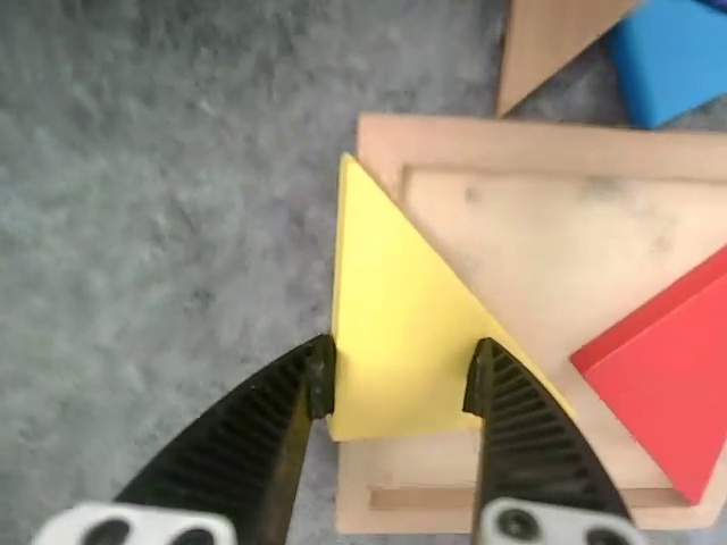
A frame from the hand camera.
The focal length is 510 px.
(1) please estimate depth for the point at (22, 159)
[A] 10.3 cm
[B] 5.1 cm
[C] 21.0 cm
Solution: [A] 10.3 cm
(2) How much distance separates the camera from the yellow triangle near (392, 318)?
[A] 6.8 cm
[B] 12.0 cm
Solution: [B] 12.0 cm
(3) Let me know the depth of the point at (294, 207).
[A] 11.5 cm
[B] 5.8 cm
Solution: [A] 11.5 cm
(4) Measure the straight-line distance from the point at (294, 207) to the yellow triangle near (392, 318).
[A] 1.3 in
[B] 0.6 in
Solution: [A] 1.3 in
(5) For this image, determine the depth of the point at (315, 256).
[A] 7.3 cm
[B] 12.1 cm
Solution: [B] 12.1 cm
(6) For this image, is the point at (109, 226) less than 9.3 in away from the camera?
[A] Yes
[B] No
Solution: [A] Yes
